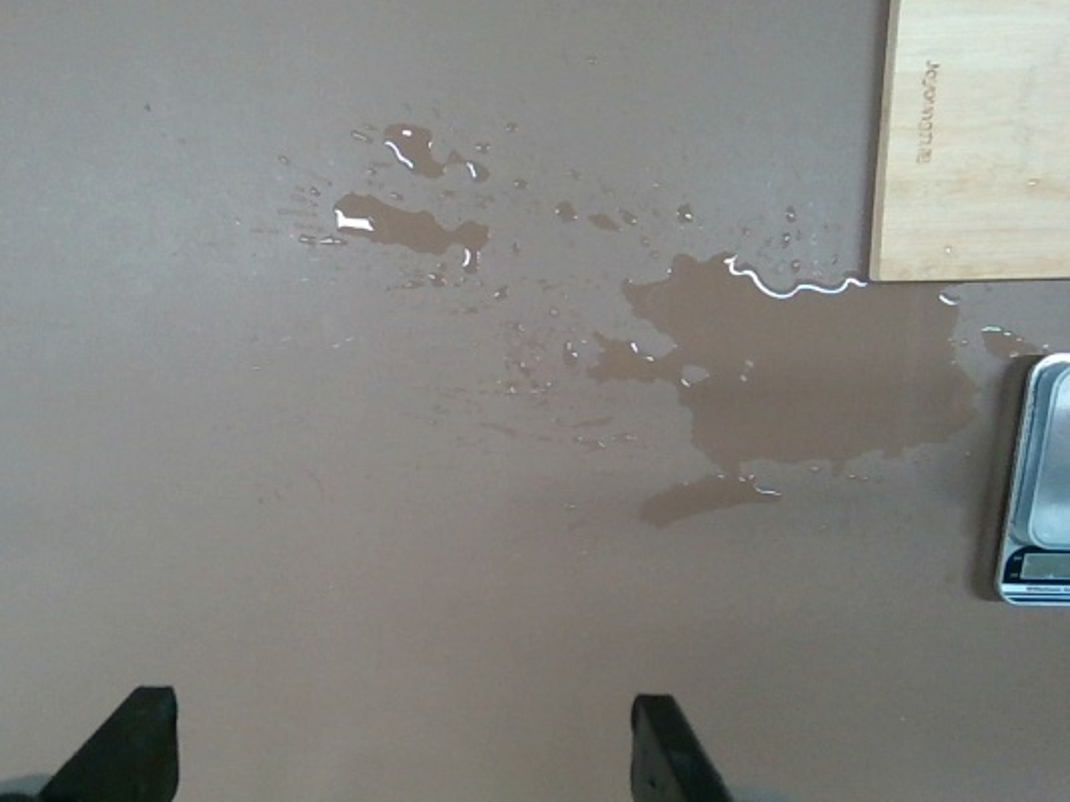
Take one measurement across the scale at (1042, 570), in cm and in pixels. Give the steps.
Real size ≈ 19.9 cm
Opposite edges: (1042, 359), (1042, 604)
Apparent size = 604 − 359 = 245 px
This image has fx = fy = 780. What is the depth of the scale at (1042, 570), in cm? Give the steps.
Depth = focal length × real size ÷ apparent size = 780 × 19.9 ÷ 245 = 63.4 cm
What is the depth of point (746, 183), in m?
0.580
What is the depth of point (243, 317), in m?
0.604
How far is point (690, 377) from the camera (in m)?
0.610
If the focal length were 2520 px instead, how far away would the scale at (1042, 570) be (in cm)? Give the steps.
Depth = focal length × real size ÷ apparent size = 2520 × 19.9 ÷ 245 = 204.7 cm
